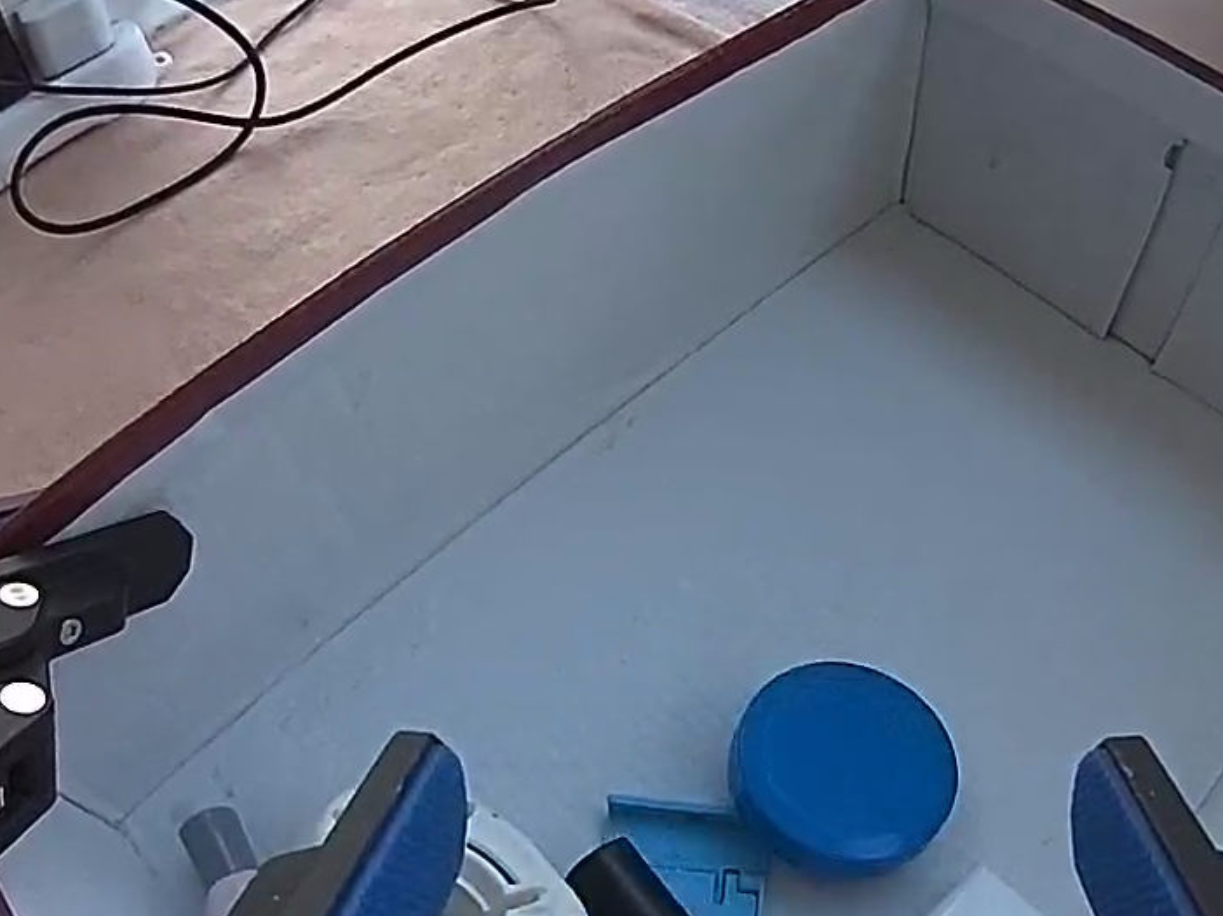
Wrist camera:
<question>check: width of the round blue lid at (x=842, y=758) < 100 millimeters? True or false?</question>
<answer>True.</answer>
